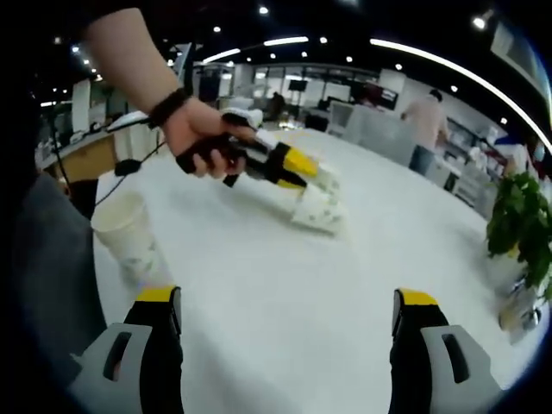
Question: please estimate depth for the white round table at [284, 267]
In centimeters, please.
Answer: 23.7

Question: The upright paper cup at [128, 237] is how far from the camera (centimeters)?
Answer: 12.5

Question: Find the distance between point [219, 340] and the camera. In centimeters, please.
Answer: 14.3

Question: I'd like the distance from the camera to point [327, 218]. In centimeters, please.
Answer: 28.2

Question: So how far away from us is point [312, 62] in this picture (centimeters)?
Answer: 430.1

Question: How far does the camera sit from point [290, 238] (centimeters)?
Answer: 28.6

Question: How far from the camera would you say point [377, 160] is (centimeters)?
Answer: 80.2

